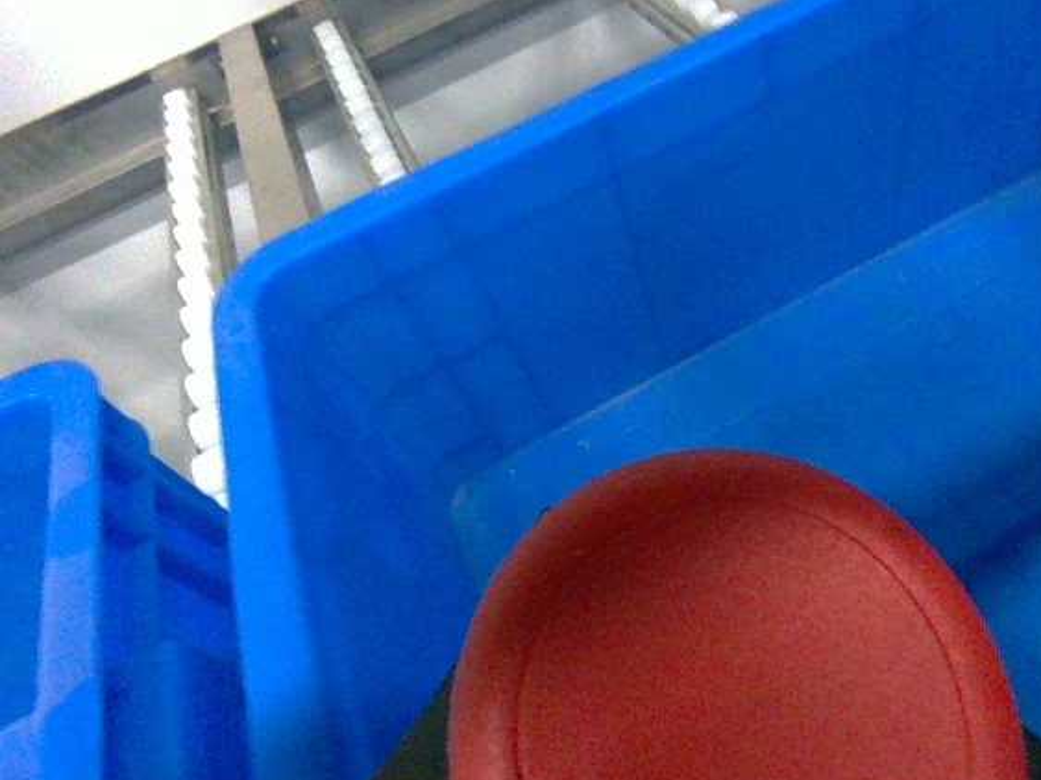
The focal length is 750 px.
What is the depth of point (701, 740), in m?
0.06
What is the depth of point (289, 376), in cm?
23.5
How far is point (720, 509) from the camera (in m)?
0.07
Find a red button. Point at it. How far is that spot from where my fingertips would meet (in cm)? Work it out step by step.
Where the fingertips would meet: at (667, 537), depth ~ 10.0 cm
Red button: at (738, 638), depth ~ 6.3 cm
Forward = object depth - fingertip depth = 6.3 - 10.0 = -3.7 cm
Right of the fingertips ~ 0.3 cm
Down from the fingertips ~ 0.0 cm
Distance = sqrt(forward**2 + right**2 + down**2) = sqrt((-3.7)**2 + 0.3**2 + 0.0**2) = 3.7 cm
